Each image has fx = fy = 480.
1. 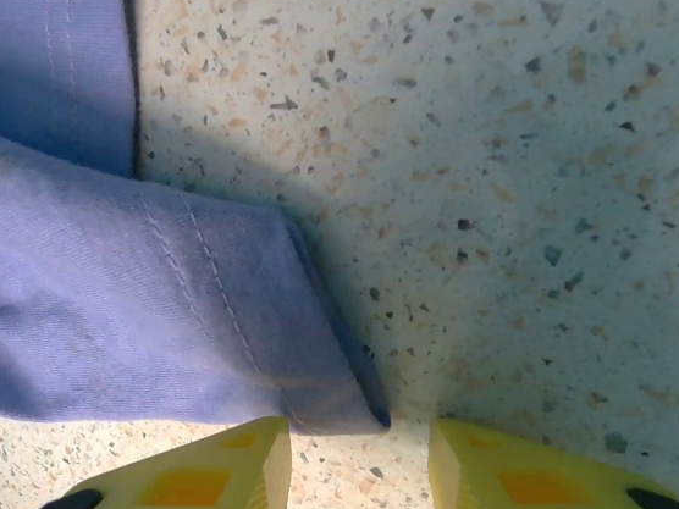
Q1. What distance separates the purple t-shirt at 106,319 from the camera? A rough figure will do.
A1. 11 centimeters.

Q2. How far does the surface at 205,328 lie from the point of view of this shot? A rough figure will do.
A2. 9 centimeters.

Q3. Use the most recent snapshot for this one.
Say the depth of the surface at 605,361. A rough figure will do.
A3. 7 centimeters.

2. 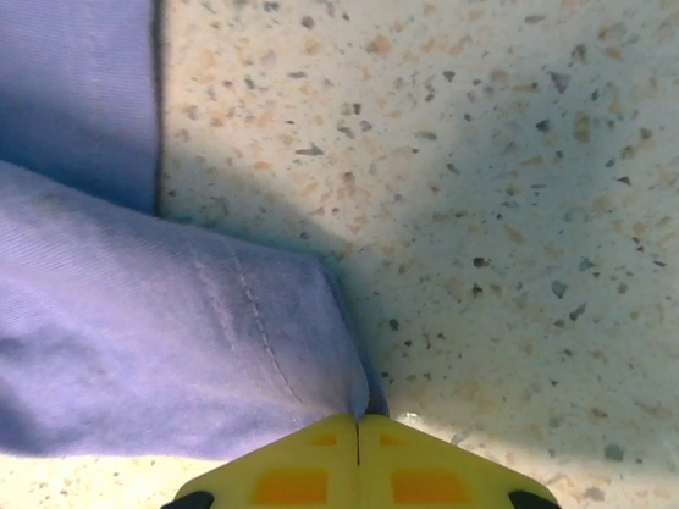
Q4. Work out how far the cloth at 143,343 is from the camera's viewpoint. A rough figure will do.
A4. 11 centimeters.

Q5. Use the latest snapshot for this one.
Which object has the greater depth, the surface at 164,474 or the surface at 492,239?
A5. The surface at 164,474.

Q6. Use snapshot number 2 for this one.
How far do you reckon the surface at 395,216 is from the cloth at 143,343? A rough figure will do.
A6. 6 centimeters.

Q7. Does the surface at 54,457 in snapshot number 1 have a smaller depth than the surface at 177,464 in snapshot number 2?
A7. No.

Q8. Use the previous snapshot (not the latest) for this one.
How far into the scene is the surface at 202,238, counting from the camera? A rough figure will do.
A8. 9 centimeters.

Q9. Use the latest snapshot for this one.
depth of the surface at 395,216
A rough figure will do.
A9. 9 centimeters.

